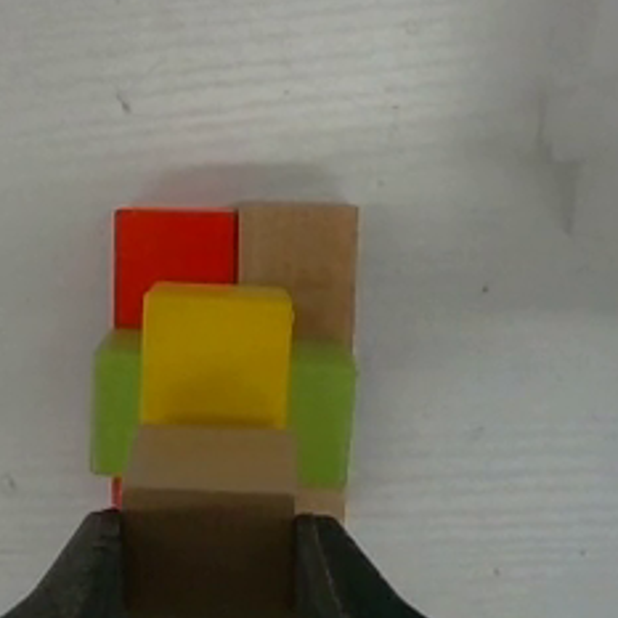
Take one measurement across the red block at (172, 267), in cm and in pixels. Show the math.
True span ~ 2.5 cm
Edges: (115, 267), (237, 267)
Span in the image = 237 - 115 = 122 px
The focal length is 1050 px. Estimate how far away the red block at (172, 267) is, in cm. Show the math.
Distance = focal length * true span / span in the image = 1050 * 2.5 / 122 = 21.5 cm
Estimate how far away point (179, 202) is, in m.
0.239
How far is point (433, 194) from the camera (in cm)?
23.8
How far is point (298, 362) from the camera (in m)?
0.200
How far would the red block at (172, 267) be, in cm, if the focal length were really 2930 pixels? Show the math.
Distance = focal length * true span / span in the image = 2930 * 2.5 / 122 = 60.0 cm
